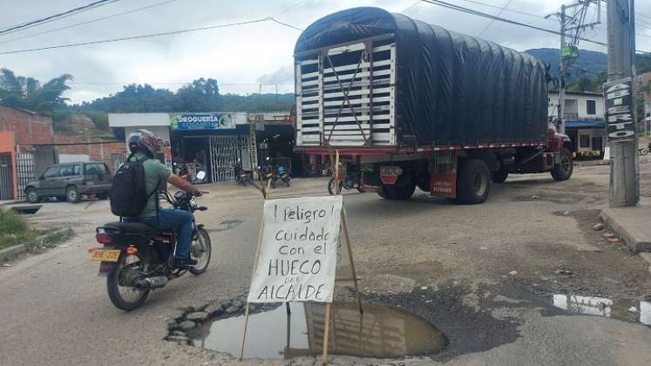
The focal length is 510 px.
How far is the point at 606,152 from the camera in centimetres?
3381

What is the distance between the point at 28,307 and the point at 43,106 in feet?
134

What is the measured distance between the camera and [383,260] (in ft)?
21.5

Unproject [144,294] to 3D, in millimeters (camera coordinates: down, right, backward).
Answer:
(1125, -1835, -5180)

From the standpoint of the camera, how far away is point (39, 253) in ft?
28.8

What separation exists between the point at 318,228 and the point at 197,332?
1.44 meters

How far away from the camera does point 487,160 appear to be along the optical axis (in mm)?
11898

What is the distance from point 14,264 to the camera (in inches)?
308

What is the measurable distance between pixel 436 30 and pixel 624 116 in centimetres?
359

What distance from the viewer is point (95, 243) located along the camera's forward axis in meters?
9.45

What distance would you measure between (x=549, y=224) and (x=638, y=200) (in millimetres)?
1904

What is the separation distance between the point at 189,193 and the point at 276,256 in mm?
2058

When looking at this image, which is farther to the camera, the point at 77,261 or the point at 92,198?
the point at 92,198

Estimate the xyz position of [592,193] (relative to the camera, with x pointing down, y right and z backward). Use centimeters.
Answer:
(24, 631, -1210)

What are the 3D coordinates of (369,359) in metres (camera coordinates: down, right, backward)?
(1.30, 0.33, -3.77)

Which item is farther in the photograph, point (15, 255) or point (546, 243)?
point (15, 255)

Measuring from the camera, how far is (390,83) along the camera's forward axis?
8.85 m

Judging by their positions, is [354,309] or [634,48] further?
[634,48]

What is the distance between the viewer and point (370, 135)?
9125 mm

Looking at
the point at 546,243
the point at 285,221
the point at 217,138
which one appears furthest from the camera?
the point at 217,138

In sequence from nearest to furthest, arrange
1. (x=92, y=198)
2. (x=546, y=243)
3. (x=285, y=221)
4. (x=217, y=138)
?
(x=285, y=221), (x=546, y=243), (x=92, y=198), (x=217, y=138)

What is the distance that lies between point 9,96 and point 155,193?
4274 cm

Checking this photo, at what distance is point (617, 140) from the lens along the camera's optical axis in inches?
342
